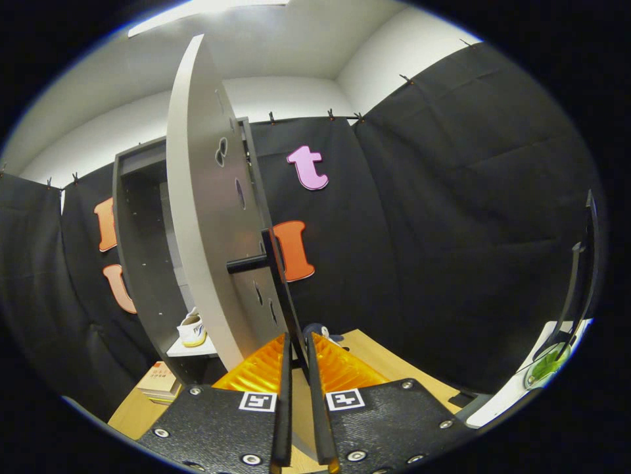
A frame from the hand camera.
Query: How much greater is the camera distance to the spot at (440,314) than to the wooden worktop at (386,365) (cm)?
Result: 26 cm
Query: the camera and the shoe cabinet at (146,263) more than 90 cm apart? True or false?
Result: False
Query: Quick one: the spot at (442,321) nearer the lens than the pale shelf at (199,350)? True or false?
Result: False
Query: Q: distance between the shoe cabinet at (146,263) and the pale shelf at (199,350) (cm)?
Result: 33 cm
Query: From where this photo was taken, how far away is the spot at (299,89) (cm)?
Result: 109 cm
